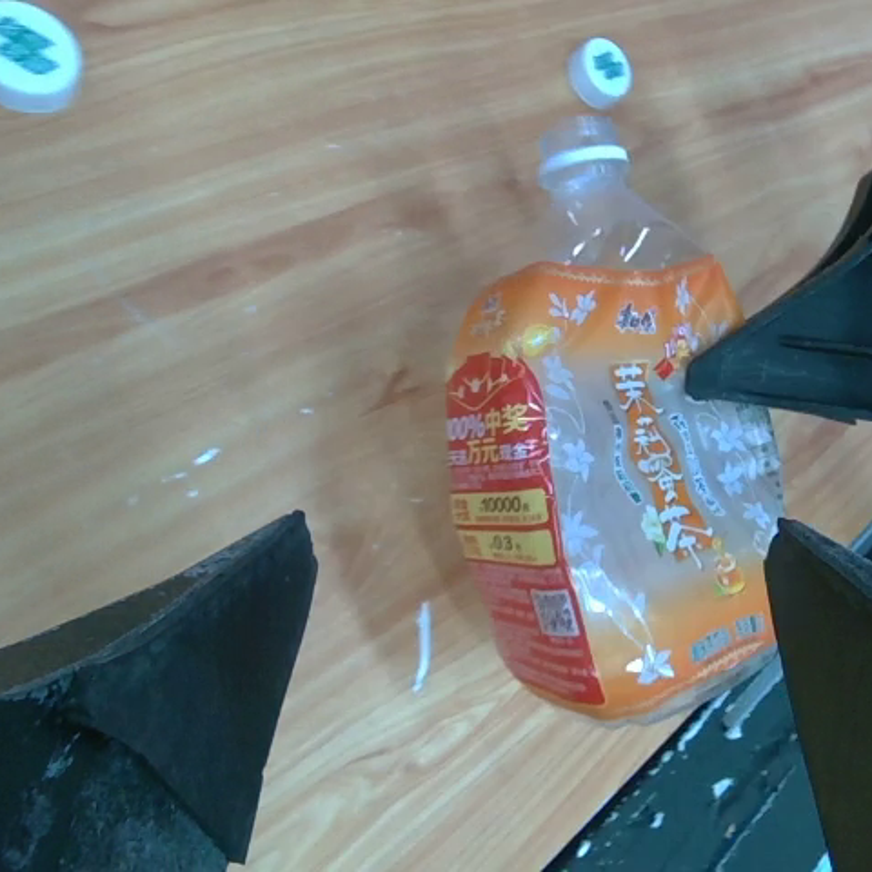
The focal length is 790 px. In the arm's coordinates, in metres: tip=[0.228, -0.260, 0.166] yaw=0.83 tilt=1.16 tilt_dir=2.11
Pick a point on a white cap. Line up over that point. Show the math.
White cap: pixel (20, 49)
Spot straight below the gripper: (294, 557)
Offset right in the image ≈ -0.098 m
Offset up in the image ≈ 0.147 m
Image right, in the arm's axes = (cos(yaw), sin(yaw)) = (cos(0.83), sin(0.83)) = (0.675, 0.738)
Image up, in the arm's axes = (-sin(yaw), cos(yaw)) = (-0.738, 0.675)
Move = offset right × image right + offset up × image up = -0.098 × (0.675, 0.738) + 0.147 × (-0.738, 0.675) = (-0.175, 0.027) m
Target = tip + move = (0.228, -0.260) + (-0.175, 0.027) = (0.053, -0.233) m
Distance to move = √((-0.175)² + 0.027²) = 0.177 m
Already lined up (within 0.02 m)? 0.177 ≥ 0.02, so no
